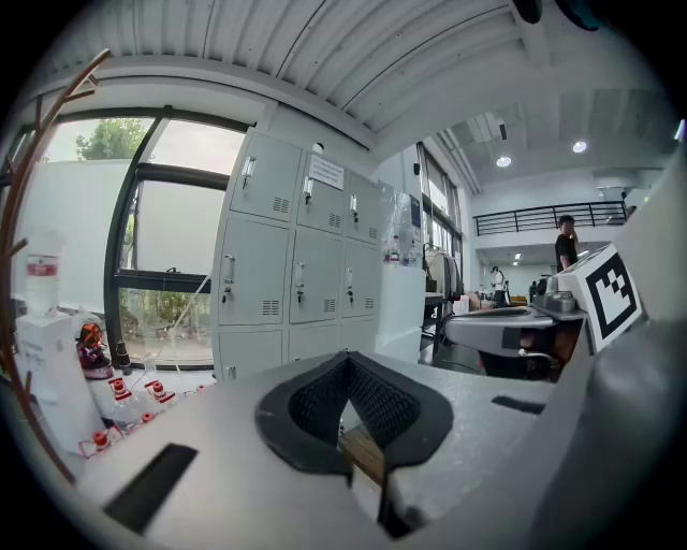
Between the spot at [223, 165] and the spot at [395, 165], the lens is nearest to the spot at [223, 165].
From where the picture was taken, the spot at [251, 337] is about twenty-three inches away.
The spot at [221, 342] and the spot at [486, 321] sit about thirty inches from each other.
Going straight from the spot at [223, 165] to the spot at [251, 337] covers fifty-eight inches.
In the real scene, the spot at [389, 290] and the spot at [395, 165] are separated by seventy-six inches, point to point.
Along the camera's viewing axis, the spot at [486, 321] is four inches out.
